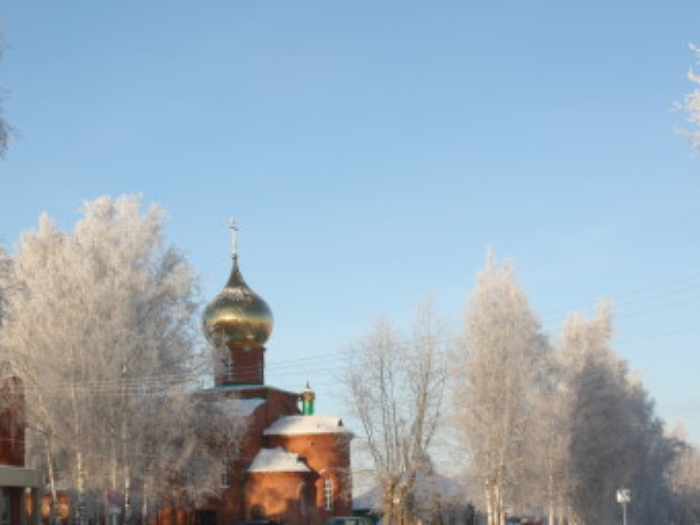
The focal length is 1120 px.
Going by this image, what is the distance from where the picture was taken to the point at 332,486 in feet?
207

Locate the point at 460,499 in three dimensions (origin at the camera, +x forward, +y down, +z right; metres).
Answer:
(59.61, 12.65, 5.87)

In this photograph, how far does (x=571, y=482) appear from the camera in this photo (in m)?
64.3

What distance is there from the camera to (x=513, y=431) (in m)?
56.5

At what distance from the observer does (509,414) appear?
55844mm

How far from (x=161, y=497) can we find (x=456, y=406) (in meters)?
16.4

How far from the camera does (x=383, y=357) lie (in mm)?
55930

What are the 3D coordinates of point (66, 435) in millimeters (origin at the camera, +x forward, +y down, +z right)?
(43724, 6892, -11274)

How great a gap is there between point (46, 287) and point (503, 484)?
2511cm

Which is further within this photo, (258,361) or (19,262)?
(258,361)

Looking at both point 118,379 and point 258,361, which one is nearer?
point 118,379

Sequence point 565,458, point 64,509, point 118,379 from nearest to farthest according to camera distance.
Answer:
point 118,379
point 64,509
point 565,458

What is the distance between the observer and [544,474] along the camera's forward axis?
61.7 m

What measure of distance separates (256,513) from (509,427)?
14793 mm

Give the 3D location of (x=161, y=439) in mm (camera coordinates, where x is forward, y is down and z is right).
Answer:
(45510, 7313, -7772)

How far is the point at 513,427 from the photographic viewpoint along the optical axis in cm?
5659

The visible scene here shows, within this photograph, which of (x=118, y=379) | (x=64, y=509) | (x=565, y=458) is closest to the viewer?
(x=118, y=379)

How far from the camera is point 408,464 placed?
182 feet

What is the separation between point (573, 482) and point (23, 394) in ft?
110

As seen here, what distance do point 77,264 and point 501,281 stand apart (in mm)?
23455

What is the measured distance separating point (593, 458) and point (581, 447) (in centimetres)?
176

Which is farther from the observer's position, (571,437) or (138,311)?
(571,437)

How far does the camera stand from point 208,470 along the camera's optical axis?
4876cm
